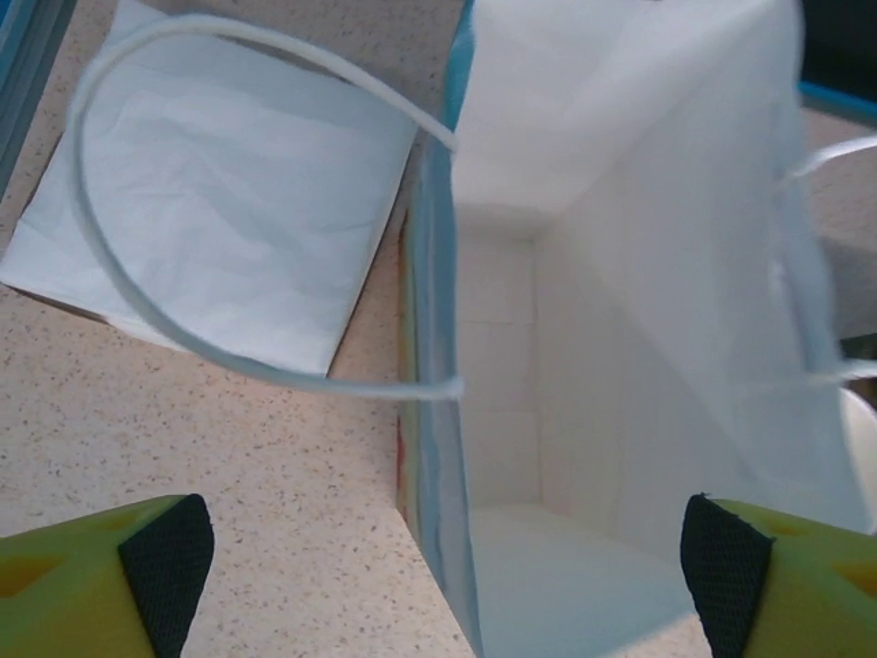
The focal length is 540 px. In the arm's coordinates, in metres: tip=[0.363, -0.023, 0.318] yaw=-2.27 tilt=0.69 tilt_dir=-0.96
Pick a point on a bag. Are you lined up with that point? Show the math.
Bag: pixel (635, 325)
Where the gripper would land if lowered straight down: (359, 455)
Offset right in the image ≈ 0.132 m
Offset up in the image ≈ 0.071 m
Image right, in the arm's axes = (cos(yaw), sin(yaw)) = (cos(-2.27), sin(-2.27)) = (-0.644, -0.765)
Image up, in the arm's axes = (-sin(yaw), cos(yaw)) = (0.765, -0.644)
Move = offset right * image right + offset up * image up = 0.132 * (-0.644, -0.765) + 0.071 * (0.765, -0.644) = (-0.031, -0.147) m
New position = tip + move = (0.363, -0.023) + (-0.031, -0.147) = (0.332, -0.170) m
Length of the move = sqrt((-0.031)^2 + (-0.147)^2) = 0.150 m
Lined up (within 0.02 m)? 0.150 >= 0.02, so no
